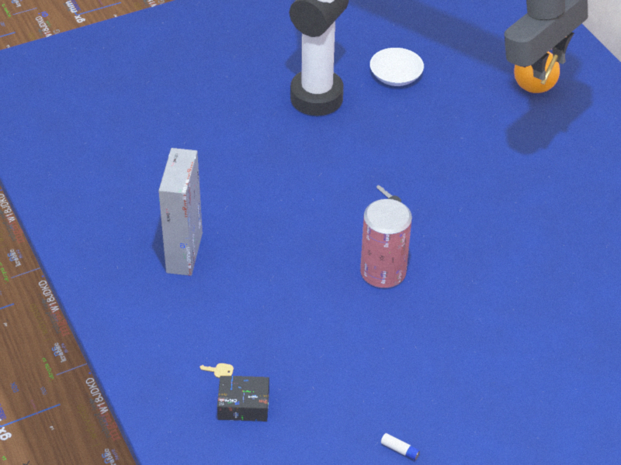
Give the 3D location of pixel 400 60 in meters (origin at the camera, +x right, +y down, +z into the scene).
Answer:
(0.151, -0.287, 2.279)

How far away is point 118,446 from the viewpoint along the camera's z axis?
256.8 cm

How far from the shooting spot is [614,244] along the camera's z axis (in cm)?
201.5

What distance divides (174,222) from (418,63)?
1.936 feet

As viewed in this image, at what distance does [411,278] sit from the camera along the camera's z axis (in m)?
1.963

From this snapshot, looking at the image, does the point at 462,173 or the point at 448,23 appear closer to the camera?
the point at 462,173

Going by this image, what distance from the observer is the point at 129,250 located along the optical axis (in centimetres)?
199.1

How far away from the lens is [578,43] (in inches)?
91.84

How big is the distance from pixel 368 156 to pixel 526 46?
38.4cm

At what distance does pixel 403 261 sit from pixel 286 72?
0.494 meters

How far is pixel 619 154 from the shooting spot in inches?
84.49

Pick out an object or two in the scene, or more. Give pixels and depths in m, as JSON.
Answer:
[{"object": "box", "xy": [181, 211], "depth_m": 1.862}, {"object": "key", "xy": [219, 370], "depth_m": 1.842}]

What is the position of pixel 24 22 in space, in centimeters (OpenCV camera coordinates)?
(-71.7, -52.6, 342.2)

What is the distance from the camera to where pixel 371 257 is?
6.261 feet

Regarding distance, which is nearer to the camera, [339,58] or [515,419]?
[515,419]

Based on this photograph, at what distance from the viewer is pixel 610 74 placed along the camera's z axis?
2.278m

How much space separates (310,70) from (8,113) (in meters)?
0.490
